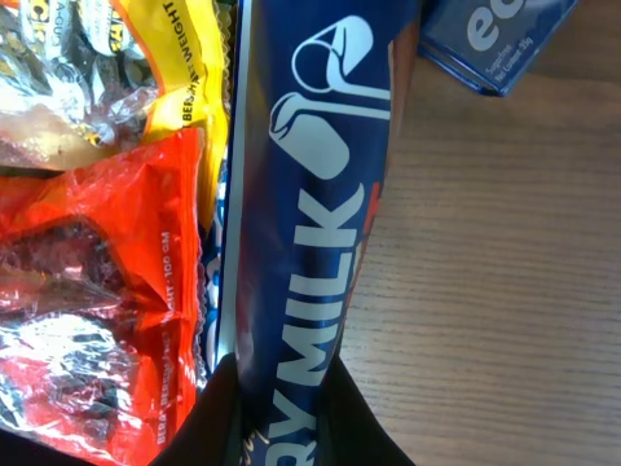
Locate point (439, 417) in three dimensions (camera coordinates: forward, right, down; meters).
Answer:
(0.205, 0.060, 0.087)

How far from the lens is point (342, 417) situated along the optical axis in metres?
0.063

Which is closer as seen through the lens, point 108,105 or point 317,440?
point 317,440

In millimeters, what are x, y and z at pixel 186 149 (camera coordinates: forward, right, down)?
(112, -34, -23)

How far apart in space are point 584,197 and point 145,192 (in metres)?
0.165

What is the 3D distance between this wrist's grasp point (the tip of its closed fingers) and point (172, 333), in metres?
0.037

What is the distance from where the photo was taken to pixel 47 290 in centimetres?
10.9

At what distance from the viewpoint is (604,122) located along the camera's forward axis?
0.544 ft

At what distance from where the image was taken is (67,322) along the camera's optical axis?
0.107 metres

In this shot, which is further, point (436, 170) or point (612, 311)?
point (612, 311)

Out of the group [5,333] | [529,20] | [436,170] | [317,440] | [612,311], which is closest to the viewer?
[317,440]

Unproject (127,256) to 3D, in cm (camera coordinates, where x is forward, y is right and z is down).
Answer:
(11.0, -5.0, 0.6)

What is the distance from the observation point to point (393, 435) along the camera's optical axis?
0.681ft

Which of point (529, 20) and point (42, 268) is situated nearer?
point (42, 268)

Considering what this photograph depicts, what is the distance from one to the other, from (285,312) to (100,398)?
78 mm

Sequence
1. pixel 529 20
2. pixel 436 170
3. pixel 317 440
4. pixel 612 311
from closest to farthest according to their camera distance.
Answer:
pixel 317 440, pixel 529 20, pixel 436 170, pixel 612 311

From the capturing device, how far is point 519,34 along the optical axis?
0.443 feet

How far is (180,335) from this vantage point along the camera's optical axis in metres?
0.117

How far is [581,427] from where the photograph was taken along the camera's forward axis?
208mm

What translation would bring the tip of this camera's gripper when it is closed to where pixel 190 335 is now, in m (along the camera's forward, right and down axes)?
(0.024, -0.026, -0.005)

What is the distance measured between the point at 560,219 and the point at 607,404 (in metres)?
0.095

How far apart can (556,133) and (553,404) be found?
124 mm

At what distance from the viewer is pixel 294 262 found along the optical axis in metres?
0.061

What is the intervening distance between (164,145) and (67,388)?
71 mm

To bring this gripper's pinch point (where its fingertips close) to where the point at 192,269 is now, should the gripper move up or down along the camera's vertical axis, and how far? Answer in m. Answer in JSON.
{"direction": "up", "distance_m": 0.024}

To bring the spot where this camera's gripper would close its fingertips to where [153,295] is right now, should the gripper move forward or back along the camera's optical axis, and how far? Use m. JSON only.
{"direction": "forward", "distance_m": 0.019}

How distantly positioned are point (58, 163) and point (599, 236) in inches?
7.96
